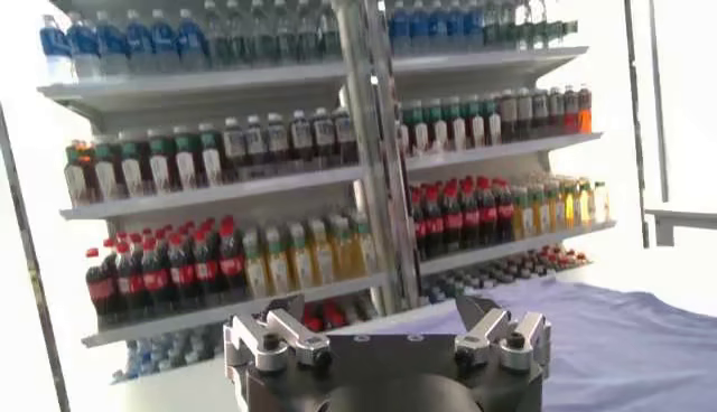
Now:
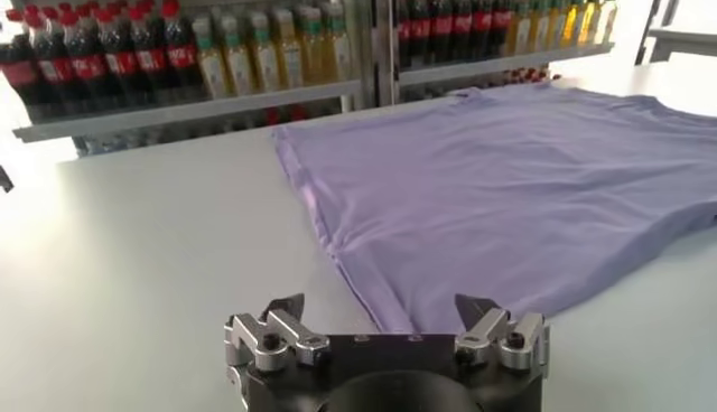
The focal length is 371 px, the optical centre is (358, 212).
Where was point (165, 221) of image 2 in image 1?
out of view
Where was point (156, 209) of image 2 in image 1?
out of view
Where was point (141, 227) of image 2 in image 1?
out of view
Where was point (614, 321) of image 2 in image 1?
out of view
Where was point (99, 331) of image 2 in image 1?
out of view
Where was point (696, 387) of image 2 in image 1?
out of view
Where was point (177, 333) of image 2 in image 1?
out of view
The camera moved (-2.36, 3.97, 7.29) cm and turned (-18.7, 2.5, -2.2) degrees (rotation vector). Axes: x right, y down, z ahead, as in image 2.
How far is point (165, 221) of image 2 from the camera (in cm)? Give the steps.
Same point in image 1: out of view, so can't triangulate
Estimated depth ≈ 36.3 cm
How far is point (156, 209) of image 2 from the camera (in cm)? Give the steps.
Same point in image 1: out of view, so can't triangulate
Estimated depth ≈ 38.3 cm
